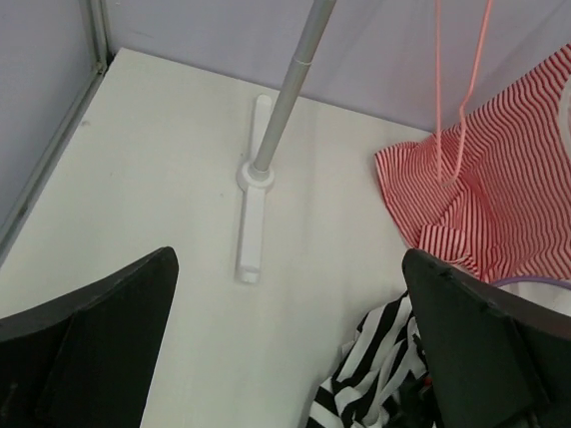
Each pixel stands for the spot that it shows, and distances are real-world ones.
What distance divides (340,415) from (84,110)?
62.9cm

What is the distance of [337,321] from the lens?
569mm

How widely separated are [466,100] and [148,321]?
79.2 centimetres

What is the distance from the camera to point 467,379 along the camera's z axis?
9.6 cm

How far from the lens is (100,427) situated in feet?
0.303

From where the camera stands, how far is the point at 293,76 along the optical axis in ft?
1.514

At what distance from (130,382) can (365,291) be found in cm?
53.1

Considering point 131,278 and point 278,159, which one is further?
point 278,159

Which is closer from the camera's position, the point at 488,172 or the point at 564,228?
the point at 564,228

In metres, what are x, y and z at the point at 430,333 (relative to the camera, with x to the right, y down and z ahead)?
(0.046, 0.038, 0.123)

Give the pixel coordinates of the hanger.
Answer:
(251, 233)

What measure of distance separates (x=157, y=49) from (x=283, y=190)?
0.372 meters

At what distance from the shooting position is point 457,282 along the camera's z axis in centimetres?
10.6

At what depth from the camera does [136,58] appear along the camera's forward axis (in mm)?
740

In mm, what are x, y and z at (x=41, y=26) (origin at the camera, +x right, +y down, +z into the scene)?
(-339, -261, 543)

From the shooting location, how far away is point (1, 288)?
1.603ft

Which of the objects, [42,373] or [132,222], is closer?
[42,373]

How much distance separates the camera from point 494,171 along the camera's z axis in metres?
0.673
